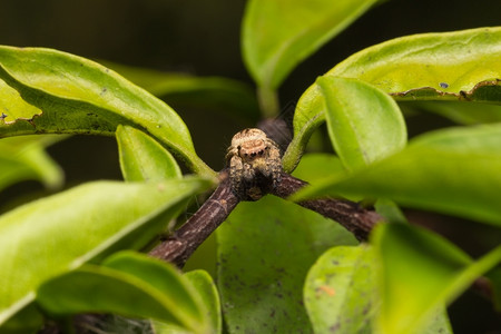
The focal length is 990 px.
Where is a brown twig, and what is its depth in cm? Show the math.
Position in the image: (229, 203)
Edges: (151, 252), (374, 212)
Size in pixels = √((374 - 151)² + (252 - 212)²) = 227 px
True size ≈ 2.0 cm
Depth = focal length × true size / size in pixels = 990 × 2.0 / 227 = 8.7 cm
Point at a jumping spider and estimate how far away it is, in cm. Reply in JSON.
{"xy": [253, 164], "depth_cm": 9.5}
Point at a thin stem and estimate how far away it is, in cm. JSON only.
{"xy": [333, 208], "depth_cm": 9.1}
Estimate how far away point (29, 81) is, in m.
0.098
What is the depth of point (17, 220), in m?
0.078
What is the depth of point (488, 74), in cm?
9.9
